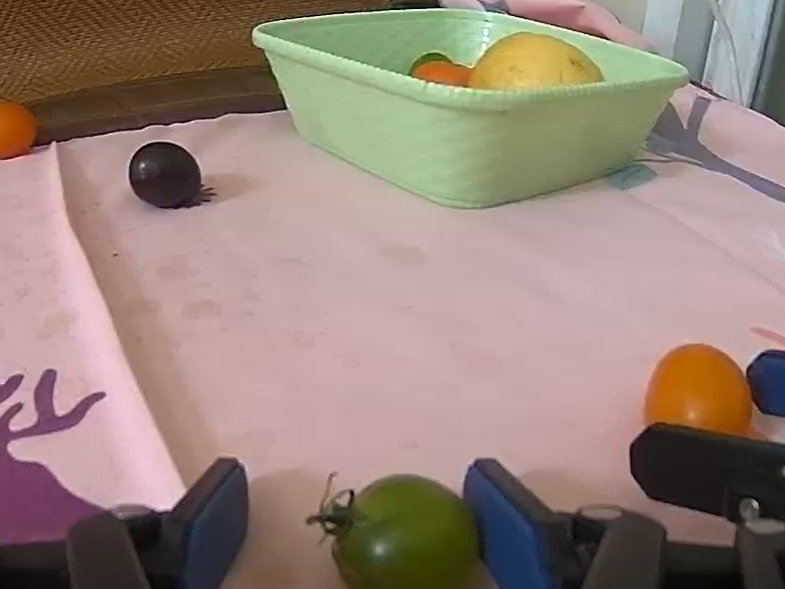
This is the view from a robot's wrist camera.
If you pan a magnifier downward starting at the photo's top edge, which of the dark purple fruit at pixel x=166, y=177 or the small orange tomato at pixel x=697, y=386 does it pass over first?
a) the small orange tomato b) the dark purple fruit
b
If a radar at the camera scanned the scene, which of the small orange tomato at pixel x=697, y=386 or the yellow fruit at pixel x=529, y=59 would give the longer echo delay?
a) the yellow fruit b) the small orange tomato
a
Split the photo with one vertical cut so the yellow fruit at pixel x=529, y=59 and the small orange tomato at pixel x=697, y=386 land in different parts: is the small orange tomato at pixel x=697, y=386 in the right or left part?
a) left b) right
b
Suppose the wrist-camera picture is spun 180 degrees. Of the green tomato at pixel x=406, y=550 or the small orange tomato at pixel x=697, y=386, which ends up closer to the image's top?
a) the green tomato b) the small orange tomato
a
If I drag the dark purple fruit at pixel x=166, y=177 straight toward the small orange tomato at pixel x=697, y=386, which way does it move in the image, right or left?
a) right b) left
a
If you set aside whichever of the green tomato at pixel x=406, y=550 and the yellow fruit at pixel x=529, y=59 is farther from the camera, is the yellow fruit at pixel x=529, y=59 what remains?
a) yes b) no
b
